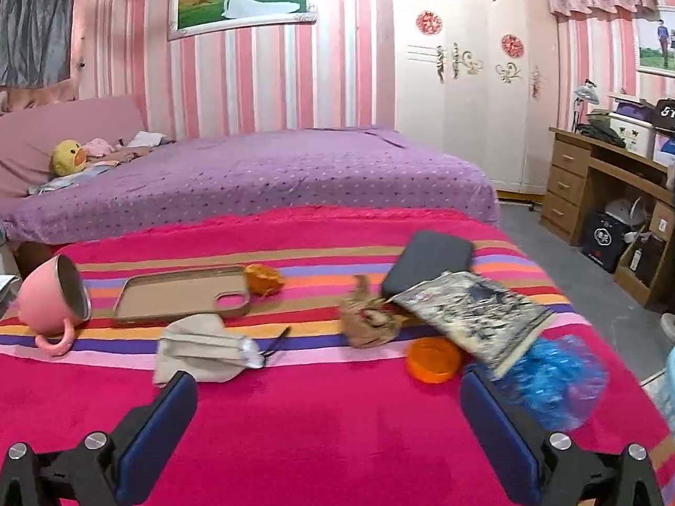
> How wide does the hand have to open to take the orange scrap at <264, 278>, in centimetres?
3 cm
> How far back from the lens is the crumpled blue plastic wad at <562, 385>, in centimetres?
16 cm
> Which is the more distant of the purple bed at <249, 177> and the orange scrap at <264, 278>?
the purple bed
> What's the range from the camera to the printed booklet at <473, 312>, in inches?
9 in
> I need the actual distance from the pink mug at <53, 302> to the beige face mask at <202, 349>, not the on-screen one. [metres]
0.17 m
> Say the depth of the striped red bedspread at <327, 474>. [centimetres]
16 cm
